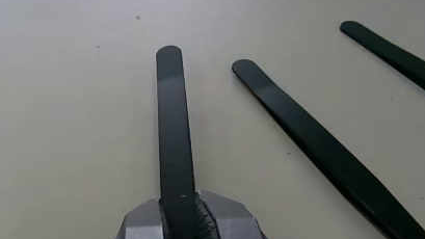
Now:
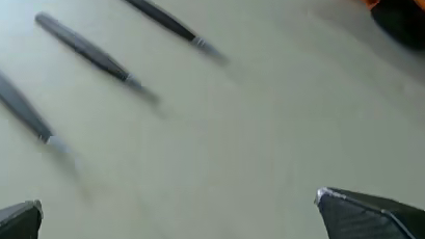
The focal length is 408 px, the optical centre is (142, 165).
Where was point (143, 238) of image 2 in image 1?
out of view
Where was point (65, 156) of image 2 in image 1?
out of view
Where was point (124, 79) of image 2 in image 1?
out of view
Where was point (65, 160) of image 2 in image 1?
out of view
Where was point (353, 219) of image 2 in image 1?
on the gripper
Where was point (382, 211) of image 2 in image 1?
on the gripper
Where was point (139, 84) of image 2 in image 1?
out of view
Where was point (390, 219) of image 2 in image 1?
on the gripper
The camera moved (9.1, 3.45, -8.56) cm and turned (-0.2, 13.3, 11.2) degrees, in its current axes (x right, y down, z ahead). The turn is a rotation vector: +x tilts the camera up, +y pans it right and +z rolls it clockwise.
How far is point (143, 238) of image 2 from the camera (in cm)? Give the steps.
In image 1: out of view, so can't triangulate
Estimated depth ≈ 13.6 cm
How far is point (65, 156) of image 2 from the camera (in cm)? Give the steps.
In image 1: out of view, so can't triangulate
Estimated depth ≈ 15.9 cm
